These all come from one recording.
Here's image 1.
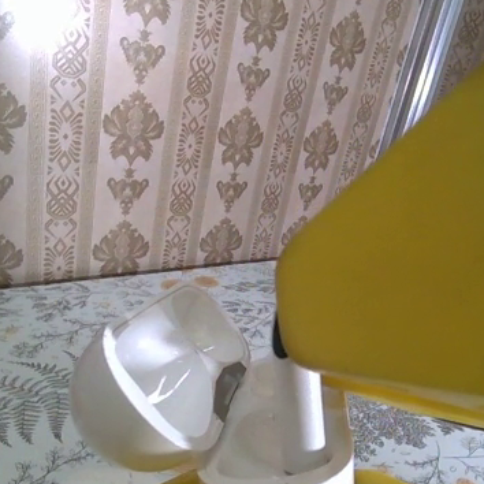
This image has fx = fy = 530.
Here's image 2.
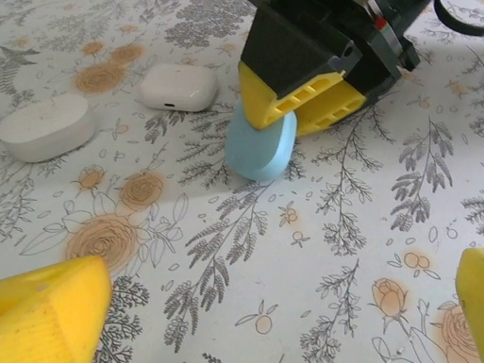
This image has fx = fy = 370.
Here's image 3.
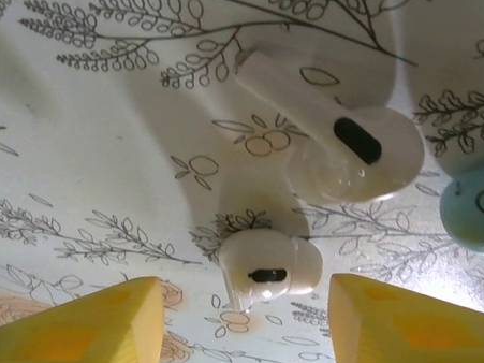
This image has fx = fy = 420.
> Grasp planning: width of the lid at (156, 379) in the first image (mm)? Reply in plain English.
Side to side, the width of the lid at (156, 379) in the first image is about 21 millimetres.
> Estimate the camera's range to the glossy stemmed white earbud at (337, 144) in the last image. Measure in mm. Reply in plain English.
The depth of the glossy stemmed white earbud at (337, 144) in the last image is 59 millimetres.
